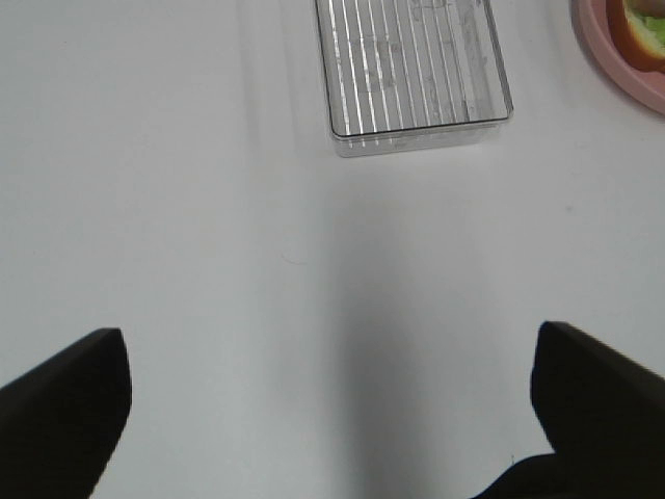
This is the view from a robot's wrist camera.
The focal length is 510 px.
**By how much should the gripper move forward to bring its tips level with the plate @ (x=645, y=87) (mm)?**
303

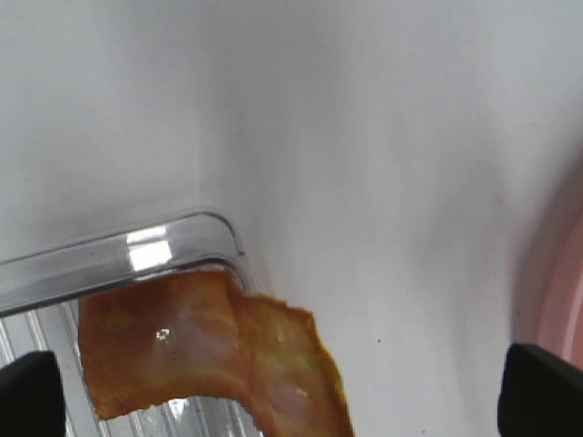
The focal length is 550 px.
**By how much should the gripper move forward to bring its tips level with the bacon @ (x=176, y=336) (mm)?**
63

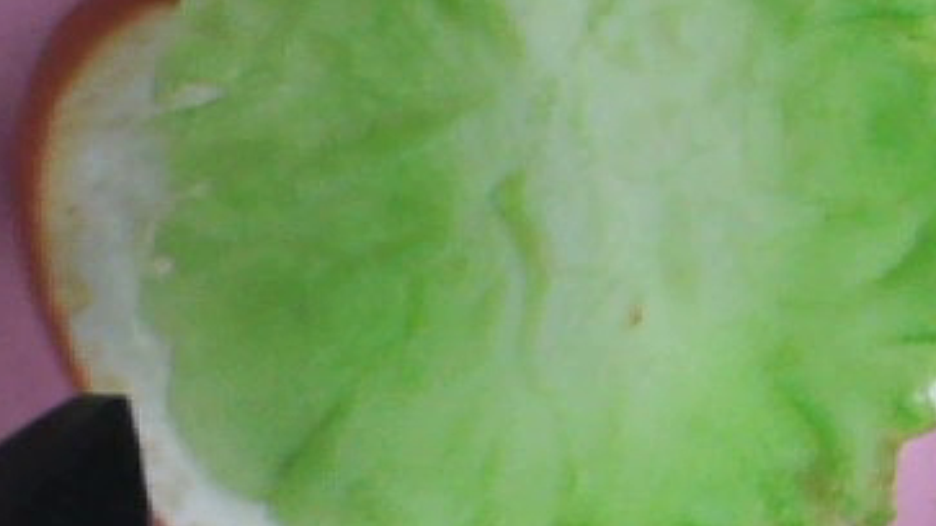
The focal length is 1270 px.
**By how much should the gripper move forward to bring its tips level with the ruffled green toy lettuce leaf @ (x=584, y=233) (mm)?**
45

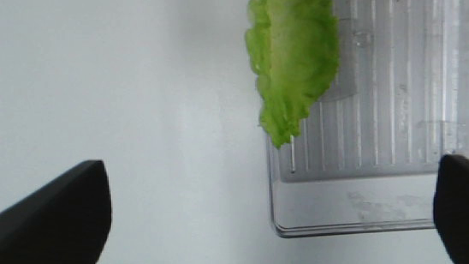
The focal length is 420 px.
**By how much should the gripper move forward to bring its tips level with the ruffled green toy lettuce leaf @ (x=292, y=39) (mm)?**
141

